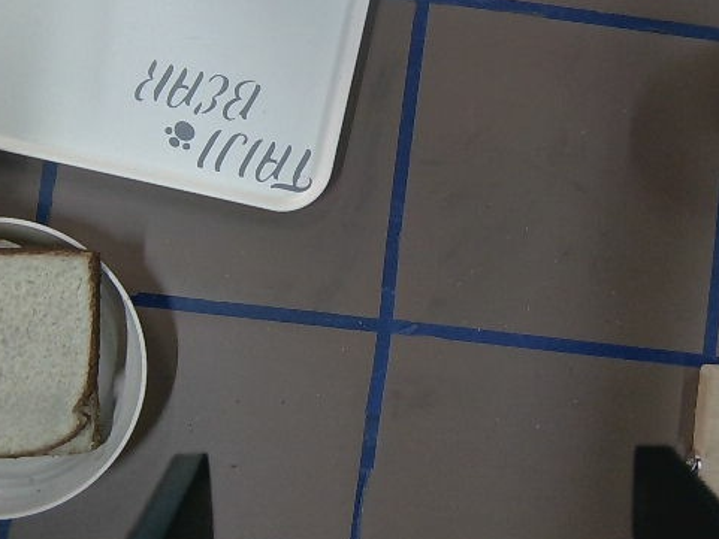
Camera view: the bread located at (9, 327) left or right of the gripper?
left
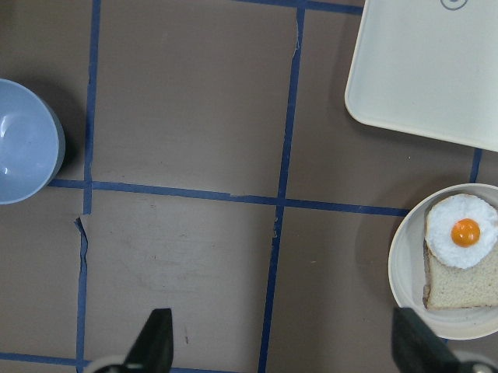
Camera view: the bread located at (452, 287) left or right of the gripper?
right
